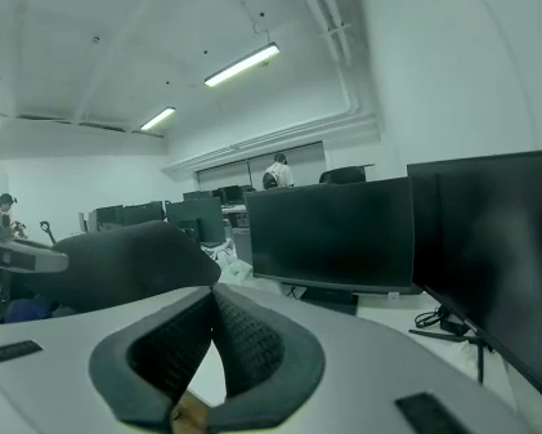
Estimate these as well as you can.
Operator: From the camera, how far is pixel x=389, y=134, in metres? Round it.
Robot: Estimated at 2.4 m.
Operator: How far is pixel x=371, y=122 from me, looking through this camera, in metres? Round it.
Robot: That's 2.9 m.
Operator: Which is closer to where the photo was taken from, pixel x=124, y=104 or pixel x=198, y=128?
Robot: I'd say pixel x=124, y=104.
